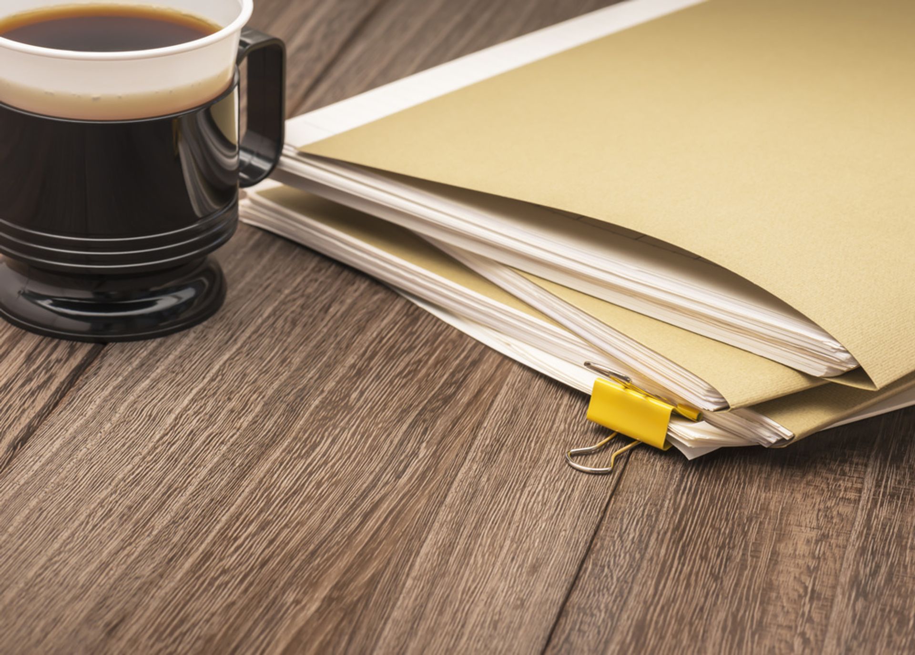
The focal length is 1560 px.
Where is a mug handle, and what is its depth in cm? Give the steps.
Location: (262, 106)
Opposite edges: (260, 181), (265, 35)
Size in pixels = √((265 − 260)² + (181 − 35)²) = 146 px
Real size ≈ 4.0 cm
Depth = focal length × real size ÷ size in pixels = 1560 × 4.0 ÷ 146 = 42.7 cm
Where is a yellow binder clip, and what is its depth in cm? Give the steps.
Location: (626, 416)
Opposite edges: (565, 453), (696, 410)
Size in pixels = √((696 − 565)² + (453 − 410)²) = 138 px
Real size ≈ 3.3 cm
Depth = focal length × real size ÷ size in pixels = 1560 × 3.3 ÷ 138 = 37.3 cm
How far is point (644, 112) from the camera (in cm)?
44.3
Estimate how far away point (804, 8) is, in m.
0.532
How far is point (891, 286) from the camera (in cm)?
37.4
